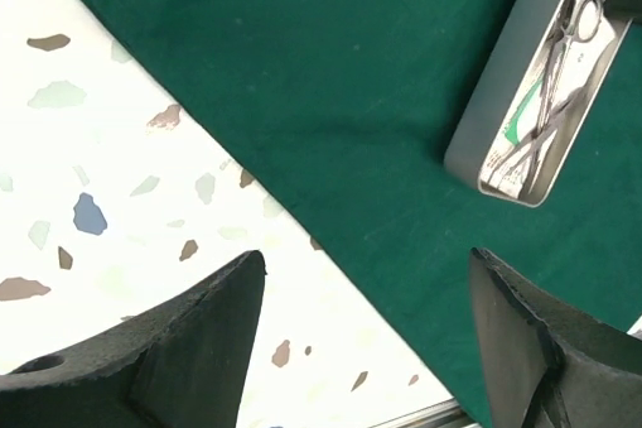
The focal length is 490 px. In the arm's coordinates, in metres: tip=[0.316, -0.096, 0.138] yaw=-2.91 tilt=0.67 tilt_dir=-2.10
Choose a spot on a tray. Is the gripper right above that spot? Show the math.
Tray: at (525, 44)
Spot straight below the gripper: (256, 140)
Offset right in the image ≈ 0.153 m
Offset up in the image ≈ 0.043 m
Image right, in the arm's axes = (cos(yaw), sin(yaw)) = (cos(-2.91), sin(-2.91)) = (-0.973, -0.230)
Image up, in the arm's axes = (-sin(yaw), cos(yaw)) = (0.230, -0.973)
Move = offset right × image right + offset up × image up = 0.153 × (-0.973, -0.230) + 0.043 × (0.230, -0.973) = (-0.139, -0.077) m
Goal = tip + move = (0.316, -0.096) + (-0.139, -0.077) = (0.177, -0.173) m
Length of the move = √((-0.139)² + (-0.077)²) = 0.159 m
Lined up (within 0.02 m)? 0.159 ≥ 0.02, so no
